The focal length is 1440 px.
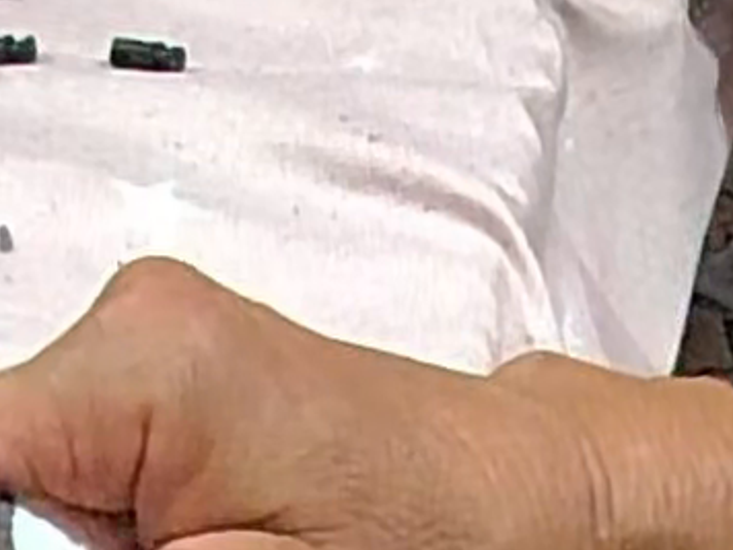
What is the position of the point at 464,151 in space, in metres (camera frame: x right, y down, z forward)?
(0.030, -0.038, 0.449)

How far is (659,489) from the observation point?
0.25 metres

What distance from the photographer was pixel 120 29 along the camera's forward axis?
1.717 ft

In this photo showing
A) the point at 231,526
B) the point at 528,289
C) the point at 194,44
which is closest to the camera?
the point at 231,526

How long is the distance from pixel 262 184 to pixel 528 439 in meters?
0.21

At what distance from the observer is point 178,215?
0.42m

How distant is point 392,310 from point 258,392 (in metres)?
0.18

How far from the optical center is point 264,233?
422 mm

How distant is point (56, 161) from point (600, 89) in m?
0.21

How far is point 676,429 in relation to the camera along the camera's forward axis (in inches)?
10.27

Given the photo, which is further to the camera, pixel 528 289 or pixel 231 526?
pixel 528 289

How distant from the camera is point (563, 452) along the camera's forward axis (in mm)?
246

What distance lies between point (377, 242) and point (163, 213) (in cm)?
6.4

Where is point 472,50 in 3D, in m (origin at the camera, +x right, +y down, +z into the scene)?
(0.037, -0.078, 0.504)

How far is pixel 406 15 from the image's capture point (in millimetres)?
522

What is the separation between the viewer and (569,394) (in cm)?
26.3

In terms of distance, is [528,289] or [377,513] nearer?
[377,513]

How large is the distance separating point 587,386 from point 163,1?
31.6cm

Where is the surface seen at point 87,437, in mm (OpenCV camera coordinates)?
(-40, 23, 206)

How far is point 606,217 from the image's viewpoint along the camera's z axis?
0.54 m

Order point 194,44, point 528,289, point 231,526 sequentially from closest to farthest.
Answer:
1. point 231,526
2. point 528,289
3. point 194,44
